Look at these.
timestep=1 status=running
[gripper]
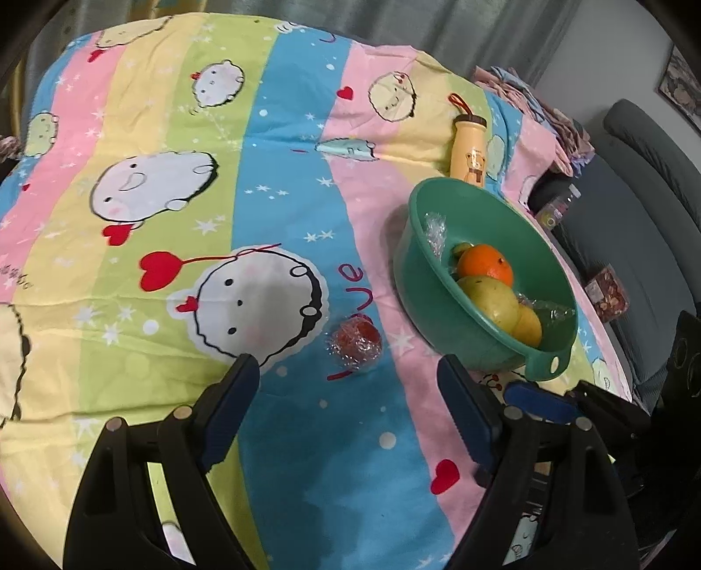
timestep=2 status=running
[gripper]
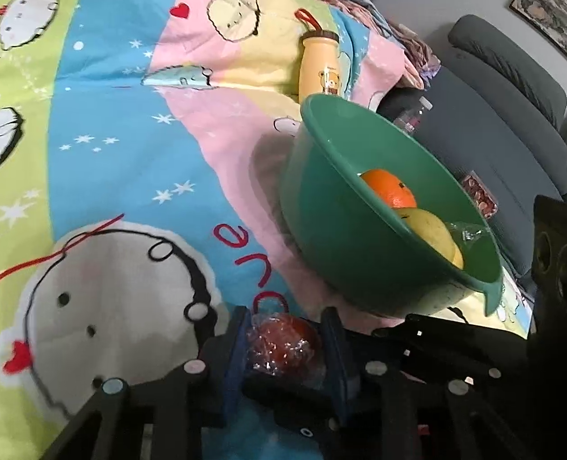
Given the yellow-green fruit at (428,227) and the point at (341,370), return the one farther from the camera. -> the yellow-green fruit at (428,227)
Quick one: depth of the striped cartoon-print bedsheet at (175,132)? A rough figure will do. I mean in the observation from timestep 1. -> 0.28m
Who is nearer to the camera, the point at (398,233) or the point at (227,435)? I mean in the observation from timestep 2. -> the point at (227,435)
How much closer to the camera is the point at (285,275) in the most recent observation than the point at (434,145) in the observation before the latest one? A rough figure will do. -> 0.28m
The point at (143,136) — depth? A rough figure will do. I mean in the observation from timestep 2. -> 0.19m
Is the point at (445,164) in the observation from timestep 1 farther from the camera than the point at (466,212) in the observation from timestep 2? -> yes
